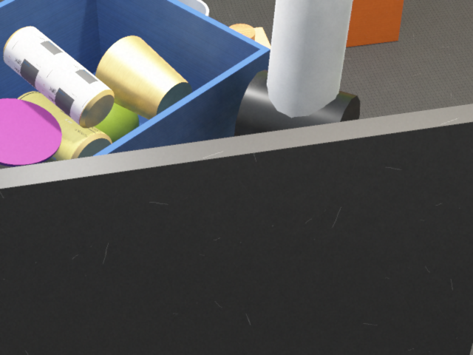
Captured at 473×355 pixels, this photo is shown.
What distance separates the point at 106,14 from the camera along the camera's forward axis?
4.561 feet

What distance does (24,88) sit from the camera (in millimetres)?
1365

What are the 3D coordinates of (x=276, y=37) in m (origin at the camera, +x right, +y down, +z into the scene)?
(0.040, -0.143, 1.084)

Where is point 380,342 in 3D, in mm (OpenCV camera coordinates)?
(125, 143, 921)

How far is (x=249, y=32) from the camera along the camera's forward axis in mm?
1478

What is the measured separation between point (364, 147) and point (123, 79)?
52.0 centimetres

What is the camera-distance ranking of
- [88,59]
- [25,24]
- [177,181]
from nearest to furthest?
[177,181] < [25,24] < [88,59]

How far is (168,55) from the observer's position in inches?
52.77

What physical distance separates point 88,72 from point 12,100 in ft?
0.309

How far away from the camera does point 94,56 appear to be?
1.440 metres

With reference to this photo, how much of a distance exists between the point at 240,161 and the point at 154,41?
0.632m

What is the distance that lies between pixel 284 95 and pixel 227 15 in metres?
1.878

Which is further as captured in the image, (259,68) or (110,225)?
(259,68)

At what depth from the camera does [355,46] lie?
283.7 centimetres

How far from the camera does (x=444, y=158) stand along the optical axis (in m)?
0.790

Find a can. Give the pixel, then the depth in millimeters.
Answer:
[58, 77], 1175 millimeters

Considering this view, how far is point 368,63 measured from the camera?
9.120 feet

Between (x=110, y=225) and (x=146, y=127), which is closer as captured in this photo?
(x=110, y=225)
